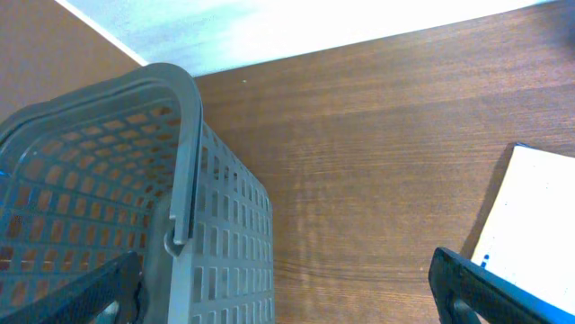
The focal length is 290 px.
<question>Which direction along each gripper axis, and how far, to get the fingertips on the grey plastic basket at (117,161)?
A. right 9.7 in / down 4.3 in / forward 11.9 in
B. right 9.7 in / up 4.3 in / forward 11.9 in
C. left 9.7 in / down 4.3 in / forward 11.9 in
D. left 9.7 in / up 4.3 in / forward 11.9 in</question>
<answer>C.</answer>
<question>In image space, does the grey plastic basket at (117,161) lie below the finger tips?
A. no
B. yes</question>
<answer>A.</answer>
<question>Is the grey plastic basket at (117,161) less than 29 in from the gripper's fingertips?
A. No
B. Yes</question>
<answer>B.</answer>
